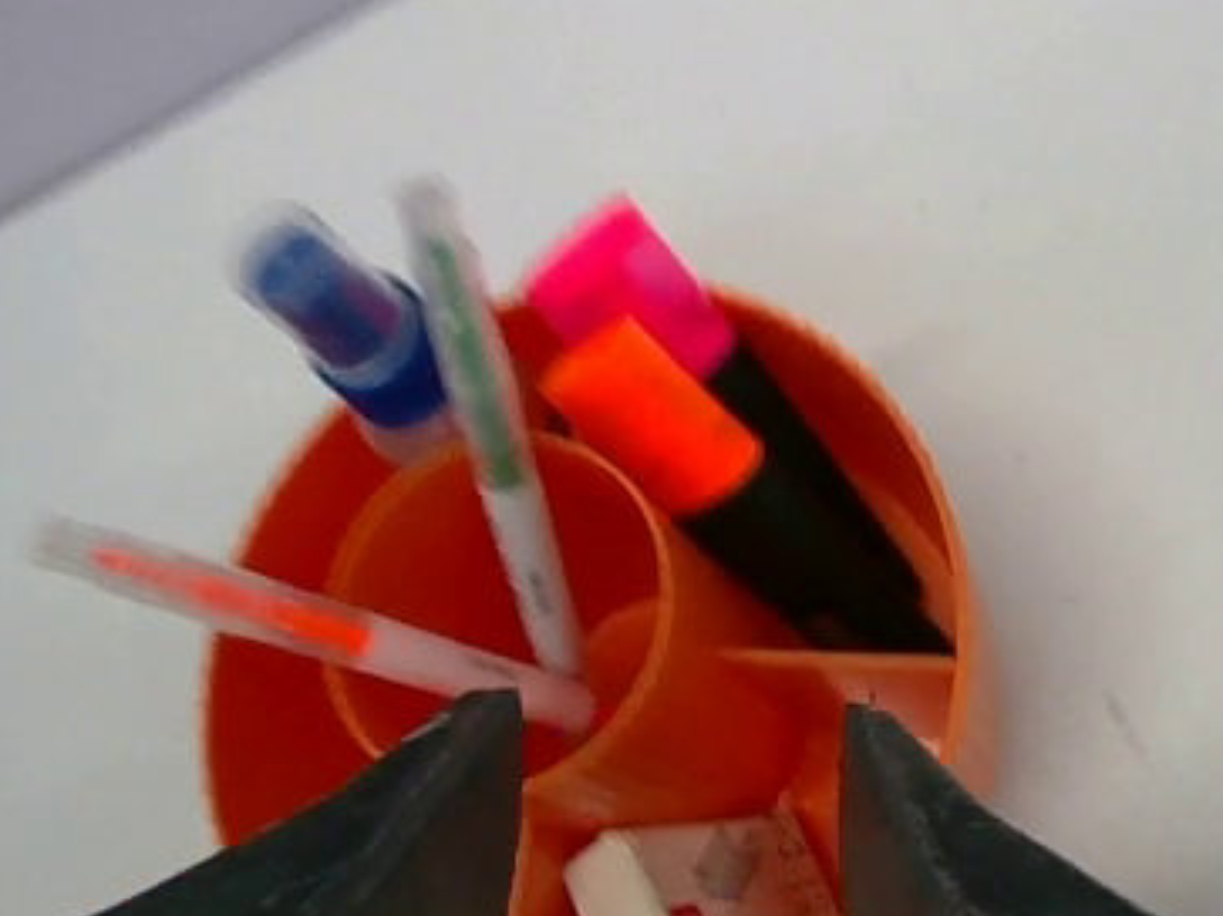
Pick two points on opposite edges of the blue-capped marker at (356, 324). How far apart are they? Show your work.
Real span ≈ 4.7 cm
Opposite edges: (264, 221), (450, 429)
Span in pixels = sqrt((450 - 264)^2 + (429 - 221)^2) = 279 px
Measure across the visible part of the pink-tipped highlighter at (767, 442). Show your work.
Real span ≈ 10.1 cm
Opposite edges: (565, 239), (917, 592)
Span in pixels = sqrt((917 - 565)^2 + (592 - 239)^2) = 499 px
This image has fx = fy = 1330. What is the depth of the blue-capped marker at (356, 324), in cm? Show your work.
Distance = focal length * real span / span in pixels = 1330 * 4.7 / 279 = 22.4 cm
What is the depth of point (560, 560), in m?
0.238
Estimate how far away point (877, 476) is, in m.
0.278
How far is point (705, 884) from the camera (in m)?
0.246
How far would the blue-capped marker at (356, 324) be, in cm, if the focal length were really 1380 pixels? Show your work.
Distance = focal length * real span / span in pixels = 1380 * 4.7 / 279 = 23.2 cm
